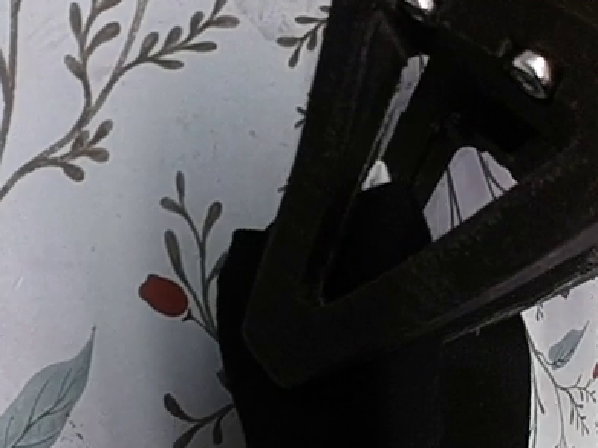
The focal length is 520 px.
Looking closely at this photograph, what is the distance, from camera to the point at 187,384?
4.05 inches

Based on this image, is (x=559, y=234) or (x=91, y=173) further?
(x=91, y=173)

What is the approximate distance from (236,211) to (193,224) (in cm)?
1.0

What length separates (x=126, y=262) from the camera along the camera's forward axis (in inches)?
3.88

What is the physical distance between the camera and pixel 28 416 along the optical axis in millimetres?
86

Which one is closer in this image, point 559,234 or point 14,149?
point 559,234

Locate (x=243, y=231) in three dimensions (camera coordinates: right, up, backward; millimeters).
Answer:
(-11, -2, -107)

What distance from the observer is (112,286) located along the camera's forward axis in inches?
3.80

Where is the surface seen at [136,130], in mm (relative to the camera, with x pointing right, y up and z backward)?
(-33, 19, -101)

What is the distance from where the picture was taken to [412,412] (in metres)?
0.09

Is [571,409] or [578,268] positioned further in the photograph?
[571,409]

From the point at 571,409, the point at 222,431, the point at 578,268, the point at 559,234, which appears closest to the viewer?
the point at 559,234

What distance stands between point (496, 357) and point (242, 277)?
5.7 centimetres

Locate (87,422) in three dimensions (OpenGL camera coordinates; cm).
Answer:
(-4.2, -3.9, -9.2)

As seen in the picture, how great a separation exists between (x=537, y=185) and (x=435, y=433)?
0.171 ft

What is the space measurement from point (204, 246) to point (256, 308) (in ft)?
0.08

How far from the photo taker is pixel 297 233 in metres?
0.09

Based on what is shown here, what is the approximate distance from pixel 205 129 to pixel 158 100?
0.039ft

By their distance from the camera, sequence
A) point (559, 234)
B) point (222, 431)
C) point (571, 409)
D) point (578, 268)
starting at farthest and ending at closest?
1. point (571, 409)
2. point (222, 431)
3. point (578, 268)
4. point (559, 234)

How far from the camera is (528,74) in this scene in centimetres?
6.1

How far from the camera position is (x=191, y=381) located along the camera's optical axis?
104 mm

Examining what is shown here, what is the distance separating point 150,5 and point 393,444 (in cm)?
10.0

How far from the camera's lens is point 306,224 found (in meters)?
0.09
